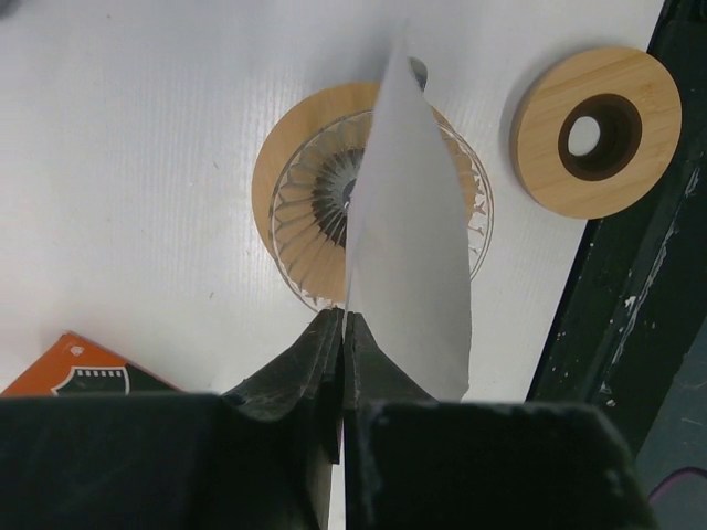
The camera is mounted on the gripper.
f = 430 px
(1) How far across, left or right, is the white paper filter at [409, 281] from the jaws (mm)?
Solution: Best guess: 20 mm to the right.
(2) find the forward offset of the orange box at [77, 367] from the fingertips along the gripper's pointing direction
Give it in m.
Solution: 0.070 m or so.
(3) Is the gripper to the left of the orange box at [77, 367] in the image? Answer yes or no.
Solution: No
